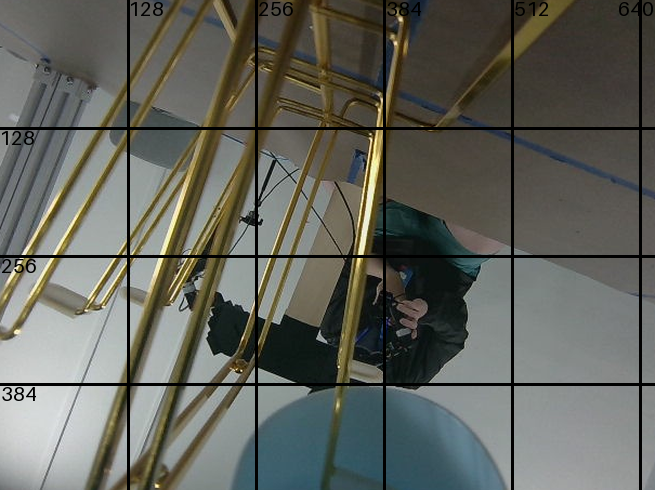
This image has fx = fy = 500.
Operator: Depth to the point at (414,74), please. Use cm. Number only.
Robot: 23.9
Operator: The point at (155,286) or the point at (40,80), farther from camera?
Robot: point at (40,80)
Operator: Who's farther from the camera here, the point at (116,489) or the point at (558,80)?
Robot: point at (558,80)
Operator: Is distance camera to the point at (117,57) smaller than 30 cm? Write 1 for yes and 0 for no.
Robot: 0
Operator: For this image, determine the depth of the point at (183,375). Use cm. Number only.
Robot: 11.8
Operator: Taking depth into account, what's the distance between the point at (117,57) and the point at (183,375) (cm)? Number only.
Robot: 41.9
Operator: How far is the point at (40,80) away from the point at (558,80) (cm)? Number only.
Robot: 66.9
